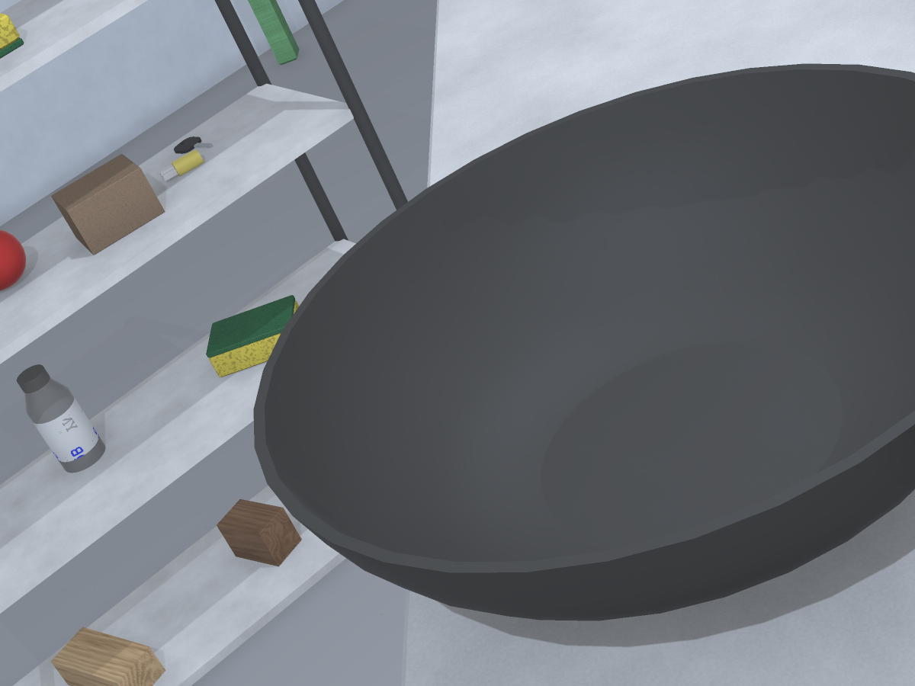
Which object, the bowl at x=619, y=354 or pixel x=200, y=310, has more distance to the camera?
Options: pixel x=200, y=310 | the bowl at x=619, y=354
pixel x=200, y=310
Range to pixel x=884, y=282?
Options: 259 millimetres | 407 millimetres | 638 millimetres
407 millimetres
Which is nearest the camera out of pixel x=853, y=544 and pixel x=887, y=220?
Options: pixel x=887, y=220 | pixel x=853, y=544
pixel x=853, y=544
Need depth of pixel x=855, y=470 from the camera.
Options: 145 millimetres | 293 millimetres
293 millimetres
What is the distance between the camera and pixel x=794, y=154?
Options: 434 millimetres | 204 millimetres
434 millimetres
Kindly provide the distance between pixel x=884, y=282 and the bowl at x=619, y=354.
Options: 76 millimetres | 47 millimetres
76 millimetres
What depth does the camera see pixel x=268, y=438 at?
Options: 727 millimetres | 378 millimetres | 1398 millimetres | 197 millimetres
378 millimetres
